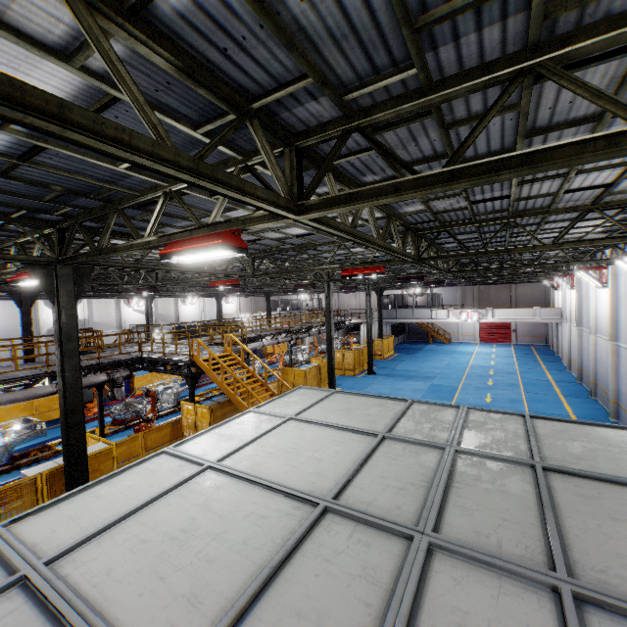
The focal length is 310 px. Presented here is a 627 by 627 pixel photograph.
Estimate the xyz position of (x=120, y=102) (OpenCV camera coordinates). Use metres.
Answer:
(-2.23, -2.44, 3.62)

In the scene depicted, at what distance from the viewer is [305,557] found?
9.31 ft

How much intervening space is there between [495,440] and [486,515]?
1993 mm

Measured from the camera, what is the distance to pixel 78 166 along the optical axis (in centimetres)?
518

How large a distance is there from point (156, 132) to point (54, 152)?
3.34 m

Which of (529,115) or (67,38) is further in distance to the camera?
(529,115)

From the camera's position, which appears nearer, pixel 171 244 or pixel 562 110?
pixel 562 110

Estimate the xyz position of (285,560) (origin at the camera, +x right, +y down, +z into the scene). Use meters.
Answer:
(-0.25, 2.22, 2.81)

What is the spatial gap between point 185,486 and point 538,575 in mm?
3767

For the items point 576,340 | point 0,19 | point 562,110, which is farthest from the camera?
point 576,340

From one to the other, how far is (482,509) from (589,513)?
1.05 meters

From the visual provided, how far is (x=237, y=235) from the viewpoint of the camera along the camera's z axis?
522 centimetres

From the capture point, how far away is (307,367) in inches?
850

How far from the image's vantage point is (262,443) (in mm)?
5184

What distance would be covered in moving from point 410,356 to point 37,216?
113ft

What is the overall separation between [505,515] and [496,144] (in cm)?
519

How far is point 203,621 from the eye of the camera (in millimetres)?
2303

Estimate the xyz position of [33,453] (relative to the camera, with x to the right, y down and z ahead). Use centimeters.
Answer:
(-1315, 656, 1473)

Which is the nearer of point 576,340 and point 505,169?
point 505,169

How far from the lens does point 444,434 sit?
5246mm

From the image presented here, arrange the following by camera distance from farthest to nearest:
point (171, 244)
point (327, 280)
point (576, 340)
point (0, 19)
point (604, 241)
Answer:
1. point (576, 340)
2. point (327, 280)
3. point (604, 241)
4. point (171, 244)
5. point (0, 19)

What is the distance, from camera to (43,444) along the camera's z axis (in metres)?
16.1

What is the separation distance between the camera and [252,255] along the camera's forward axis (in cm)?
1486
